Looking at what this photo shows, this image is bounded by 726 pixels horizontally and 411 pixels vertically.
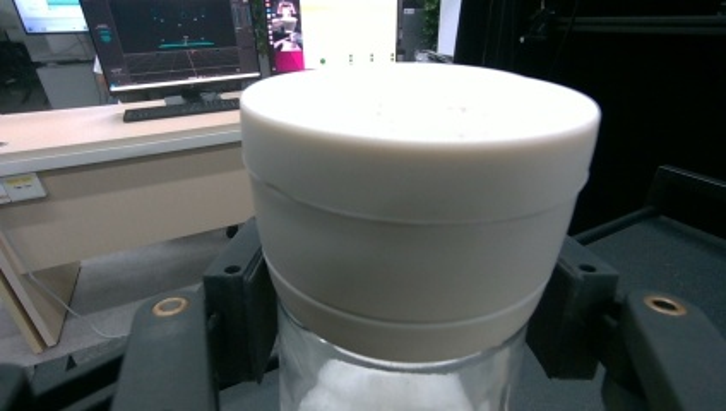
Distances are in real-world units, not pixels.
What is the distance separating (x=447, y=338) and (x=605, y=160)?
1.23 metres

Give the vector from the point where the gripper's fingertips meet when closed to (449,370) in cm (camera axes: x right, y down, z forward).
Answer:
(0.5, 2.1, -4.9)

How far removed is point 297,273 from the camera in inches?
2.41

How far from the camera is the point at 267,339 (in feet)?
0.27

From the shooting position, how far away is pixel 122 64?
148.5 cm

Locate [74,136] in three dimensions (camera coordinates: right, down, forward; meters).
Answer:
(-1.001, -0.243, 1.278)

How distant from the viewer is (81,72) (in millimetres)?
3599

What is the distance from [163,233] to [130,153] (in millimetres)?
316

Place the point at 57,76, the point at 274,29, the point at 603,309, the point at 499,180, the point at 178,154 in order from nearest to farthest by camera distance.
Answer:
1. the point at 499,180
2. the point at 603,309
3. the point at 178,154
4. the point at 274,29
5. the point at 57,76

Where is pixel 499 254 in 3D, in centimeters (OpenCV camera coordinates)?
(2.0, 0.7, 5.4)

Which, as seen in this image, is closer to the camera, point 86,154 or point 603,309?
point 603,309

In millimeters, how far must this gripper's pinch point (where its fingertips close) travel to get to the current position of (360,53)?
1776

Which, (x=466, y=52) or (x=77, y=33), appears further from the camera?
(x=77, y=33)

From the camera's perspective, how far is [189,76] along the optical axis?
1.58m

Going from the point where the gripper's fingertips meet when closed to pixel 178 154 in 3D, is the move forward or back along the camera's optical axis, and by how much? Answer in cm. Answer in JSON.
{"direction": "forward", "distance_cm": 117.6}

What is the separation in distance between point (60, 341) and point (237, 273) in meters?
1.80

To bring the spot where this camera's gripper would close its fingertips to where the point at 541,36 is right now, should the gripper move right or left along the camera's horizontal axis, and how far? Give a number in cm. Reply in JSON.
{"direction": "right", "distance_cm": 47.4}

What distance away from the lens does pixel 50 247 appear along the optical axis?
120.6 centimetres

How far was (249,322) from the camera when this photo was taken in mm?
74

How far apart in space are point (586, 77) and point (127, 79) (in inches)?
65.92

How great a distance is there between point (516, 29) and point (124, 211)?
4.439 ft

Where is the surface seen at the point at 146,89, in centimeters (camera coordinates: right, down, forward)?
(-91.5, -49.0, 155.9)

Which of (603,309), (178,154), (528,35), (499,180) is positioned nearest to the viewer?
(499,180)

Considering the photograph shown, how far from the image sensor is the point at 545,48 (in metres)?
1.06

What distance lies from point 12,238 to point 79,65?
3.29 meters

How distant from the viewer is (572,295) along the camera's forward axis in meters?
0.07

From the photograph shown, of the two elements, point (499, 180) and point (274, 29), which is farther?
point (274, 29)
